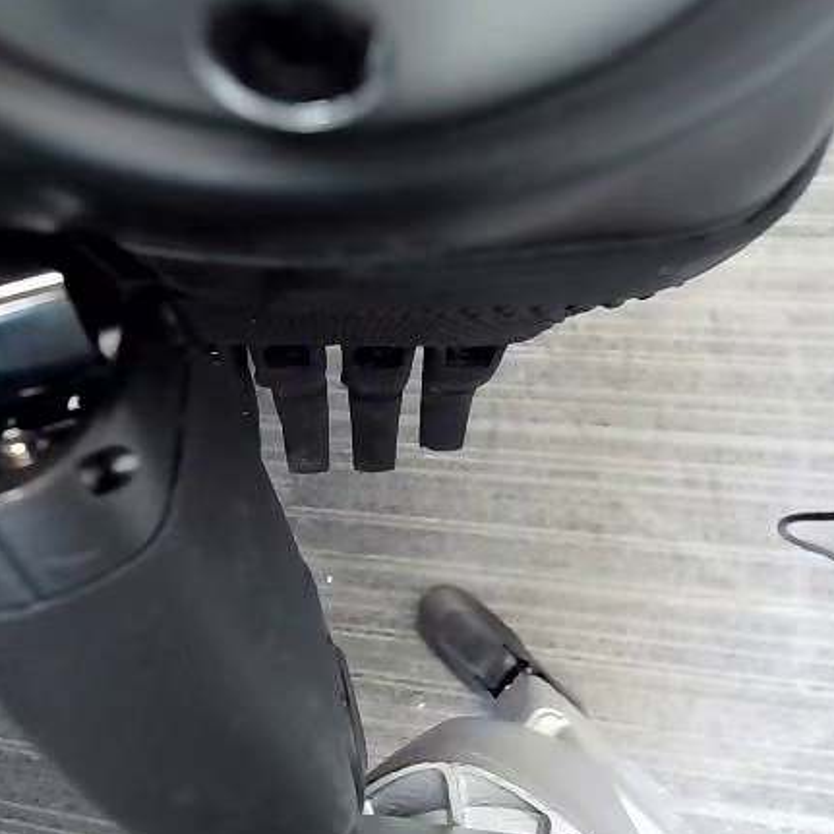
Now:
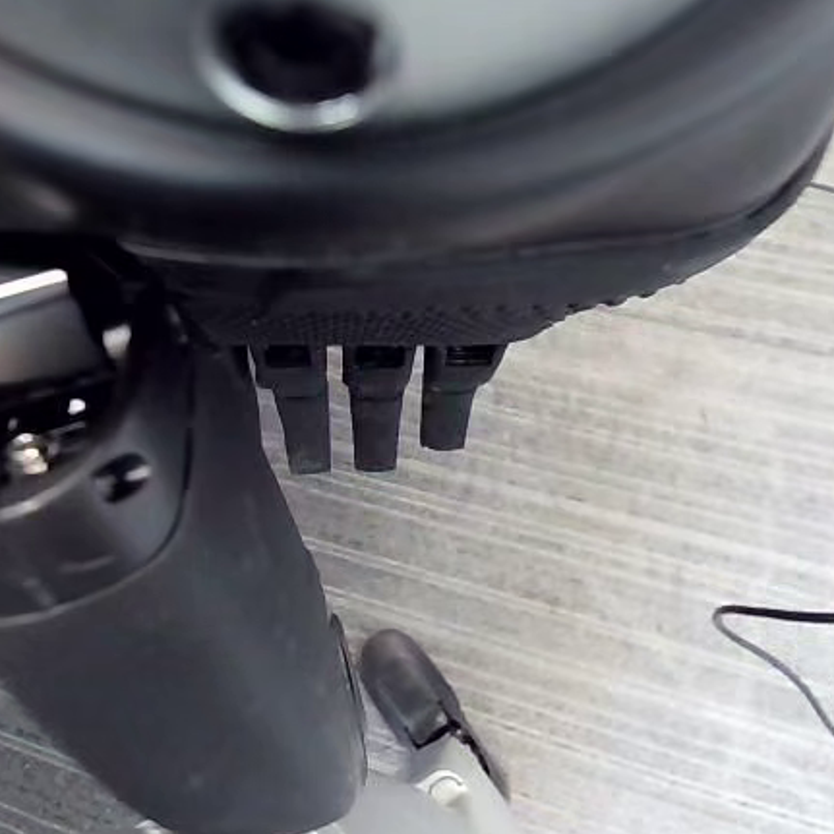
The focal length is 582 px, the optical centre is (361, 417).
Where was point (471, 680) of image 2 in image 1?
[530, 619]
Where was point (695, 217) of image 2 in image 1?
on the gripper
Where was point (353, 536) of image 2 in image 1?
[387, 502]
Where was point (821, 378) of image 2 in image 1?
[824, 259]
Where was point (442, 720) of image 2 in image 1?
[510, 662]
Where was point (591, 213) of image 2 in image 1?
on the gripper
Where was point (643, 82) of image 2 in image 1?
on the gripper
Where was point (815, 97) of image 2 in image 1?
on the gripper
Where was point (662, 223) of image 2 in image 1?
on the gripper
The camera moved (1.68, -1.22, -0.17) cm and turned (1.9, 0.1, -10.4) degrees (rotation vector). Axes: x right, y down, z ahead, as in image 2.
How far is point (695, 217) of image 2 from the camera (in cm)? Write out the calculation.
Match in image 1: it moves with the camera, so can't triangulate
Depth by eye ≈ 7.2 cm
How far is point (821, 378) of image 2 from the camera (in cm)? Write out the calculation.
Match in image 1: (824, 259)
Lens distortion: small
With the camera's turn undone = (824, 259) rotated by (-1.9, -0.1, 10.4) degrees = (839, 365)
Disparity in x = 839 − 821 = 18 px
Pixels from centre = 839 − 361 = 478 px
Depth = (focal length × move right − pixels from centre × move ahead) / disparity = (582 × 1.68 − 478 × (-0.17)) / 18 = (977.76 − (-81.26)) / 18 = 1059.02 / 18 = 58.8 cm
